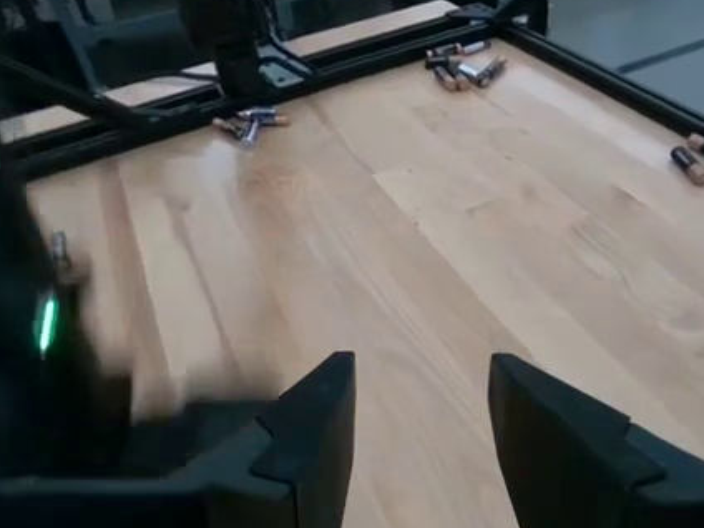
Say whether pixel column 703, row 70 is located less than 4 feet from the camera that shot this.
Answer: Nope
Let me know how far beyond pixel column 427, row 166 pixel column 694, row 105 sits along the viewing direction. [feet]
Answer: Estimated 5.2 feet.
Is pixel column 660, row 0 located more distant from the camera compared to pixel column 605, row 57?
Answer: Yep
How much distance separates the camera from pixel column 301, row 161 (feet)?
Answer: Roughly 1.9 feet.
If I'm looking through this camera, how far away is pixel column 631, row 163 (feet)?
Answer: About 1.7 feet.
